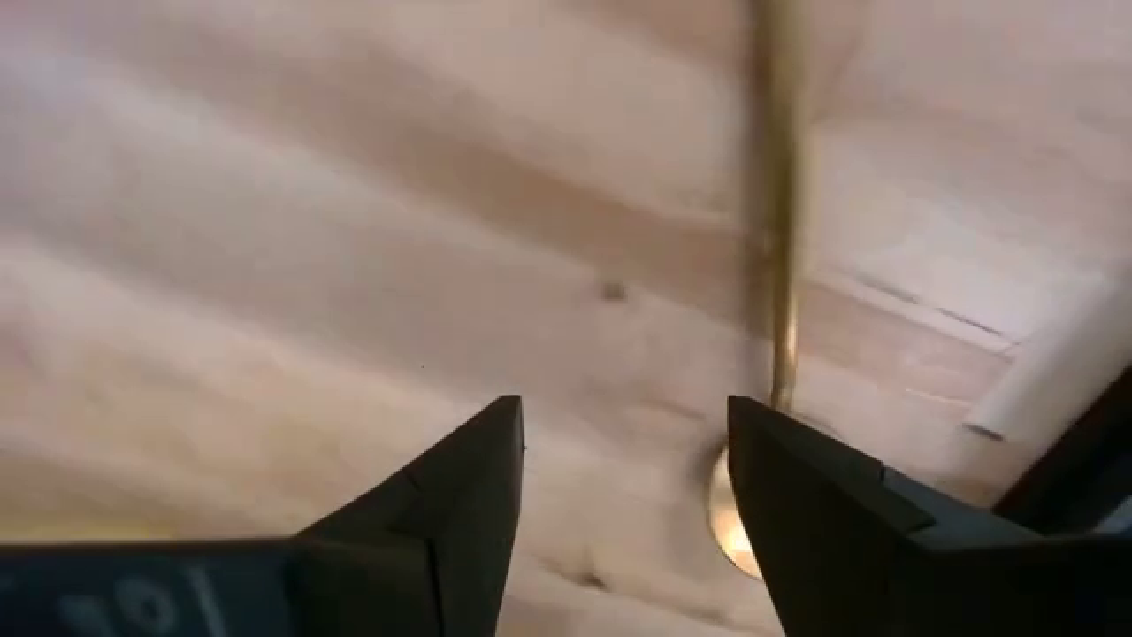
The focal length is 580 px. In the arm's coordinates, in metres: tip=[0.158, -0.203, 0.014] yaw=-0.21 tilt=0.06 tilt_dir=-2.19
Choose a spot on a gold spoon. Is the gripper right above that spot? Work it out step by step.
Gold spoon: at (777, 230)
Going straight down, the gripper lands at: (625, 356)
Offset right in the image: about 0.031 m
Offset up in the image: about 0.029 m
Image right, in the arm's axes = (cos(yaw), sin(yaw)) = (cos(-0.21), sin(-0.21)) = (0.978, -0.208)
Image up, in the arm's axes = (-sin(yaw), cos(yaw)) = (0.208, 0.978)
Move = offset right * image right + offset up * image up = 0.031 * (0.978, -0.208) + 0.029 * (0.208, 0.978) = (0.036, 0.022) m
Target = tip + move = (0.158, -0.203) + (0.036, 0.022) = (0.194, -0.181) m
Distance to move = sqrt(0.036^2 + 0.022^2) = 0.042 m
Lined up (within 0.02 m)? 0.042 >= 0.02, so no
